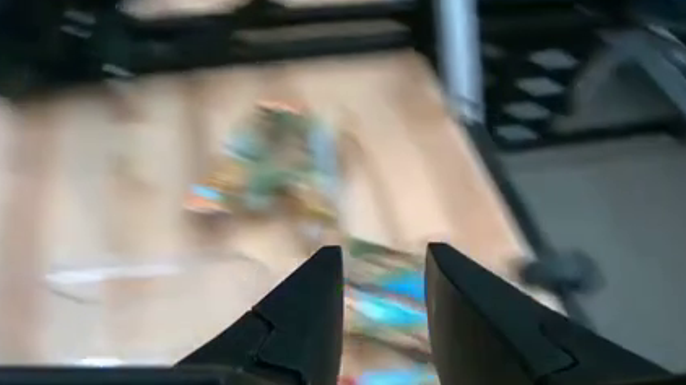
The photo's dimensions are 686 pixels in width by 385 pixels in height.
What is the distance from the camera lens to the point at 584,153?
174.7 cm

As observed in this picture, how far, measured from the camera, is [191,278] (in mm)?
387

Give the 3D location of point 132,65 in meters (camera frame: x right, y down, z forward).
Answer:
(-0.203, -0.123, 0.503)

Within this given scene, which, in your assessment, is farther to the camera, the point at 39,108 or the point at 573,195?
the point at 573,195

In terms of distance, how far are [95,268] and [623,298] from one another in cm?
141.8

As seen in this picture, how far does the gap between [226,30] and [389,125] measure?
0.184 meters

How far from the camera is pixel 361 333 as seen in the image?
35.9cm

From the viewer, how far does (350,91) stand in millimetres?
529

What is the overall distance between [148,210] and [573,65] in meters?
0.528

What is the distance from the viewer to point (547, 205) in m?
1.597

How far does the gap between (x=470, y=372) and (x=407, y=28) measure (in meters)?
0.542

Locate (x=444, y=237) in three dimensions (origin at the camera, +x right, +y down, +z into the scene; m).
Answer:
(0.082, 0.037, 0.430)

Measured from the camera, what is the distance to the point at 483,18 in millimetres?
598

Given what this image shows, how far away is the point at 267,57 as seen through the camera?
53.9cm

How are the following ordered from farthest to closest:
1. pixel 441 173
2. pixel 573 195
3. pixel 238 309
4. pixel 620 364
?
pixel 573 195
pixel 441 173
pixel 238 309
pixel 620 364

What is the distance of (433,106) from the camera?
52.7 cm

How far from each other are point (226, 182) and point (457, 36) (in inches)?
10.43

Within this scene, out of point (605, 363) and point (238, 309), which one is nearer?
point (605, 363)

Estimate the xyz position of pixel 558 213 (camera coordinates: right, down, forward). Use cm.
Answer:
(64.5, 6.3, 157.9)

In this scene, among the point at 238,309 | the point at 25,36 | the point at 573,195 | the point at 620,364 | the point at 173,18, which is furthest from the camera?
the point at 573,195

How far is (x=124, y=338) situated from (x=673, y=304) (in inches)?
59.48

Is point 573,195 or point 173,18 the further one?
point 573,195

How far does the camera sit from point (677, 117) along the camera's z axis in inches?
74.49
